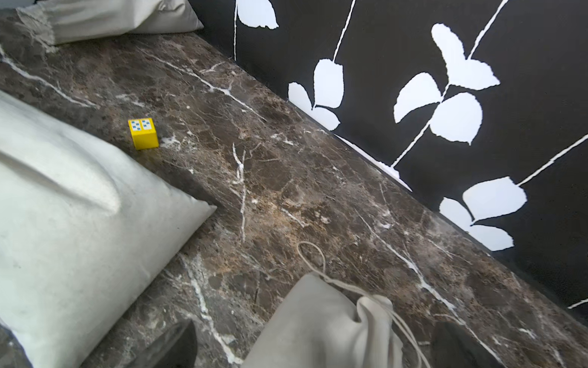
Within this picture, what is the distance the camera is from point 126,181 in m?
0.242

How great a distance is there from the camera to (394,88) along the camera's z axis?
437 millimetres

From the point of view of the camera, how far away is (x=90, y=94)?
0.420 meters

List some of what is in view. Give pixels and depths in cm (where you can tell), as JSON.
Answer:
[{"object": "smaller cloth bag", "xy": [315, 346]}, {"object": "yellow cube", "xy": [142, 134], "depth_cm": 36.6}]

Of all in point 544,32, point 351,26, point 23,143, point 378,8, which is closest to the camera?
point 23,143

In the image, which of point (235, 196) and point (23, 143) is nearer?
point (23, 143)

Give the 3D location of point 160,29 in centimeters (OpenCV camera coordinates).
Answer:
(-27.0, -29.3, 53.9)

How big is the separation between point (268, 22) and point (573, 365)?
2.450ft

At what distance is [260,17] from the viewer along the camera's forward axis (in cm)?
52.6

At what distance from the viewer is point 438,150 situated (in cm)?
44.2

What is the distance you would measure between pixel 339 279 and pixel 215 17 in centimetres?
58.8

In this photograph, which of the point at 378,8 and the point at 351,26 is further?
the point at 351,26

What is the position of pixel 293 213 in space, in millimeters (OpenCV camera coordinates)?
(0, 42, 382)

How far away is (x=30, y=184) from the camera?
0.204 m

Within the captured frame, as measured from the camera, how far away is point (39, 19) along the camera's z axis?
466mm

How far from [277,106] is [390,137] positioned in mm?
235

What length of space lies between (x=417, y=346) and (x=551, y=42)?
15.36 inches

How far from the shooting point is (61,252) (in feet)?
0.661
